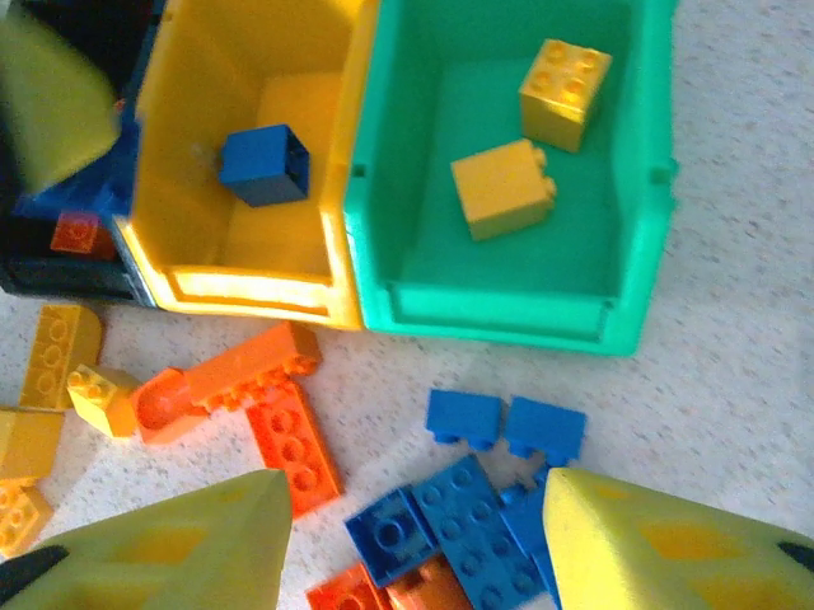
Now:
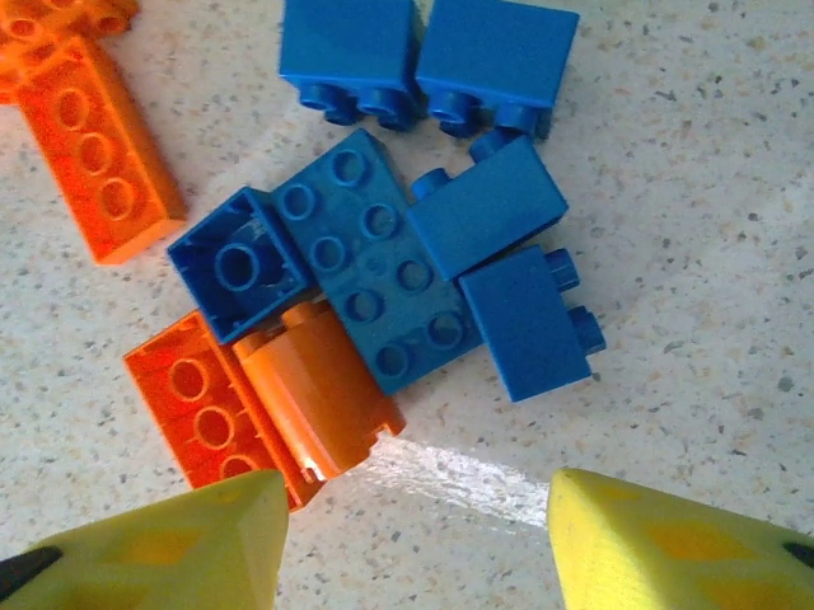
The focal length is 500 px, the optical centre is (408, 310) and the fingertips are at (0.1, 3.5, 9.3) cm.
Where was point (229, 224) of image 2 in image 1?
[387, 508]
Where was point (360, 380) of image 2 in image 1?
out of view
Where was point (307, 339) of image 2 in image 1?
[434, 587]
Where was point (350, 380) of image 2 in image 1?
out of view
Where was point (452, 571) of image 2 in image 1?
out of view
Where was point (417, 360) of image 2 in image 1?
[505, 601]
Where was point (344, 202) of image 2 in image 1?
[458, 499]
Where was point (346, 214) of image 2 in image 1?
[460, 505]
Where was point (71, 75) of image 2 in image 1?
[284, 403]
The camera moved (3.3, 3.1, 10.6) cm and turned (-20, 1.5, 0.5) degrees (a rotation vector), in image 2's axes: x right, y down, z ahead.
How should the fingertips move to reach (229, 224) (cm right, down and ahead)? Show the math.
In image 1: (387, 508)
Lens distortion: small
Corrected for the turn = (387, 508) rotated by (20, -1.5, -0.5) degrees = (377, 324)
Disparity in x = 377 - 229 = 148 px
Pixels from centre = 377 - 408 = -31 px
Depth = (focal length × move right - pixels from centre × move ahead) / disparity = (500 × 3.3 - (-31) × 10.6) / 148 = (1650 - (-328.6)) / 148 = 1978.6 / 148 = 13.4 cm
Right of the camera = (x - centre x) × depth / focal length = (229 - 408) × 13.4 / 500 = -4.8 cm
Down from the camera = (y - centre y) × depth / focal length = (224 - 310) × 13.4 / 500 = -2.3 cm
Offset = (right, down, depth) - fingertips = (-4.8, -2.3, 13.4) - (0.1, 3.5, 9.3) = (-4.9, -5.8, 4.1) cm
Between the fingers? no
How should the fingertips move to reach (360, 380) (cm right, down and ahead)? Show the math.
In image 1: out of view, so can't triangulate
Estimated depth ≈ 13.3 cm
Right of the camera = (x - centre x) × depth / focal length = (360 - 408) × 13.3 / 500 = -1.3 cm
Down from the camera = (y - centre y) × depth / focal length = (380 - 310) × 13.3 / 500 = 1.9 cm
Offset = (right, down, depth) - fingertips = (-1.3, 1.9, 13.3) - (0.1, 3.5, 9.3) = (-1.4, -1.6, 4.0) cm
Between the fingers? no
